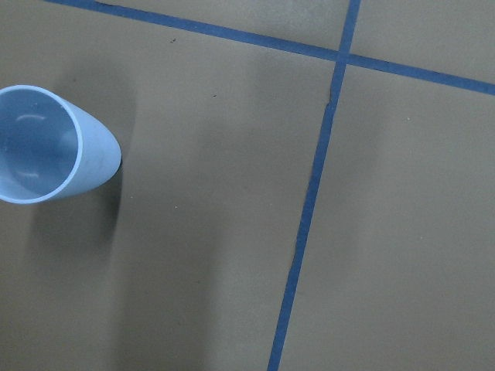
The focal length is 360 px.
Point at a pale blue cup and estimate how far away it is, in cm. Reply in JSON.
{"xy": [59, 154], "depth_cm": 31.5}
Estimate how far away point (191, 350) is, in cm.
33.8
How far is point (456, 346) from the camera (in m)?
0.334
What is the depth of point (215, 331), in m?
0.338
